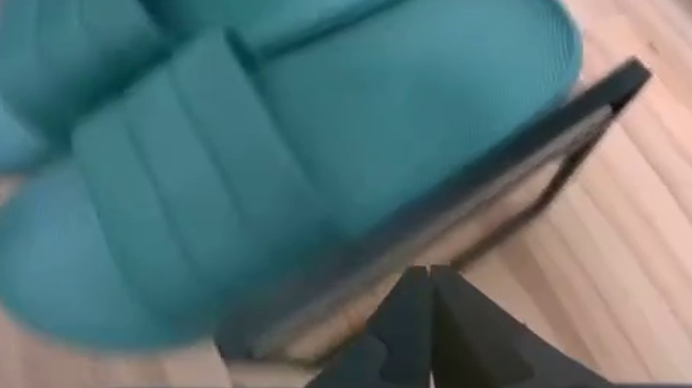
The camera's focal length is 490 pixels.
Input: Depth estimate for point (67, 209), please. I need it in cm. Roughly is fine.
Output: 21 centimeters.
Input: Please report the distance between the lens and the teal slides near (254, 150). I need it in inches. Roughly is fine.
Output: Roughly 7 inches from the viewpoint.
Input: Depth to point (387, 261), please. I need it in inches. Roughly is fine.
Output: Roughly 7 inches from the viewpoint.
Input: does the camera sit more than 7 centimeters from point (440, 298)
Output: yep
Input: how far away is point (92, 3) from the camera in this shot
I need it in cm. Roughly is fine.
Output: It's 20 centimeters away.
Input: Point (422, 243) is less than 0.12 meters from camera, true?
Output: nope
